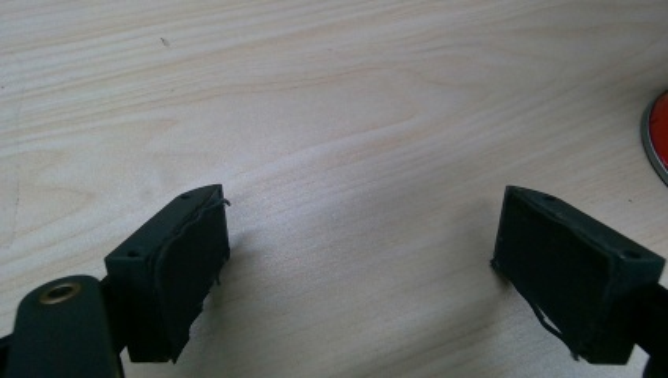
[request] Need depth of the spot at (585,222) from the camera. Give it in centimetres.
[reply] Estimated at 6.9 centimetres.
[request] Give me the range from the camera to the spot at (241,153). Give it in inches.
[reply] Around 4.8 inches.
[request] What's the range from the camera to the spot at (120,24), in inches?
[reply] Looks like 6.1 inches.
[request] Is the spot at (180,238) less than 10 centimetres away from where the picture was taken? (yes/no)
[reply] yes
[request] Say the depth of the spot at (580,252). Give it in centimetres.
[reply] 6.5 centimetres from the camera.
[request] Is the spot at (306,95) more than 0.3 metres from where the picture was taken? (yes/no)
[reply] no
